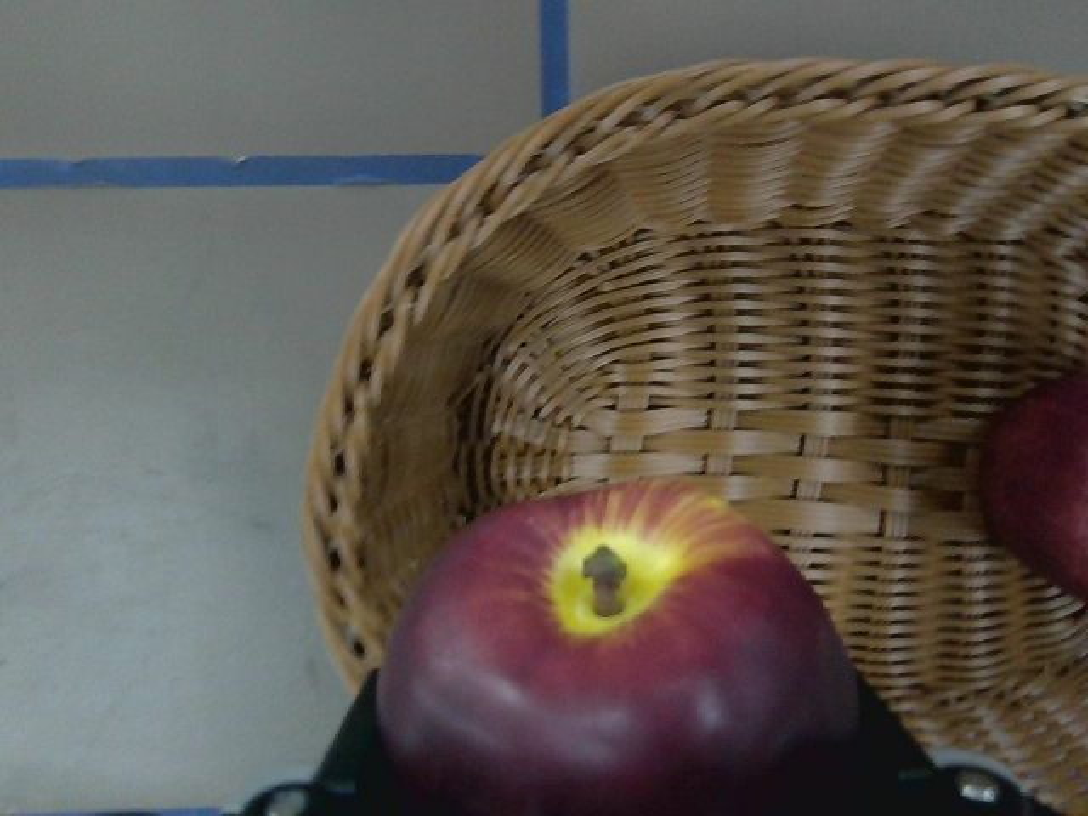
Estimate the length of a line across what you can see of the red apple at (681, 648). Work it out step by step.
Actual span ~ 8.2 cm
Edge pixels: (388, 648), (844, 648)
Span in pixels = 844 - 388 = 456 px
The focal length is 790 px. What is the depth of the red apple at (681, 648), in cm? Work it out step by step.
Distance from the camera = focal length * actual span / span in pixels = 790 * 8.2 / 456 = 14.2 cm
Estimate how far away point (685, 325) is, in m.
0.27
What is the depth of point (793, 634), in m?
0.13
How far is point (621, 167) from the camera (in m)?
0.22
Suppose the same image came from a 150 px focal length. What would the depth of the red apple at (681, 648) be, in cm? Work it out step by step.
Distance from the camera = focal length * actual span / span in pixels = 150 * 8.2 / 456 = 2.7 cm
